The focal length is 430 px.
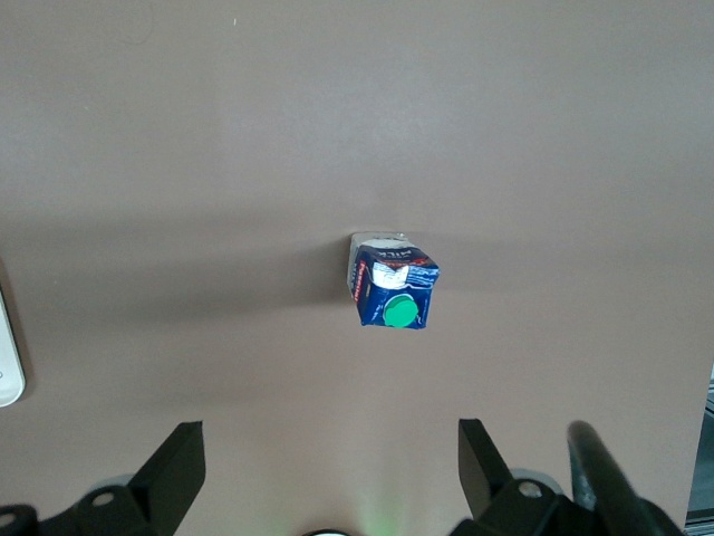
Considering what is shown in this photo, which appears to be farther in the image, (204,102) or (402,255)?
(204,102)

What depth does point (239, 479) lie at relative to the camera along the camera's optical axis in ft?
2.171

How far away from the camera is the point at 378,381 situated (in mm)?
650

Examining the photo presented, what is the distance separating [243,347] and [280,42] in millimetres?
400

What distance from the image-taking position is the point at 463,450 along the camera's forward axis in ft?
0.456

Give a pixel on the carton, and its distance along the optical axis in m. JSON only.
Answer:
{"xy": [394, 284], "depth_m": 0.400}

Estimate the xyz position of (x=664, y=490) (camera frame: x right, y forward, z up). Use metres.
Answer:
(0.554, 0.779, -0.402)

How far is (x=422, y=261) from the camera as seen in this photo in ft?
1.397

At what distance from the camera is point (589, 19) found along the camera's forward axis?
1.825ft

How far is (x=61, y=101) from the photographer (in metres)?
0.504

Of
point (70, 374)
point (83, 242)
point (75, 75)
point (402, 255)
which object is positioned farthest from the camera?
point (70, 374)

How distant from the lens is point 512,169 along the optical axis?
594mm

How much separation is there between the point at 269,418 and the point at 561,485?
1.704ft

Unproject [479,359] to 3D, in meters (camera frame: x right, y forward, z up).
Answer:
(0.183, 0.661, -0.137)

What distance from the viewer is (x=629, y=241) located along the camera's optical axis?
2.113ft

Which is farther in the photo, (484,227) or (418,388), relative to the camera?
(418,388)

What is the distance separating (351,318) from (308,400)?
142mm

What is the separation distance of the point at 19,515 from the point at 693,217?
0.812 meters
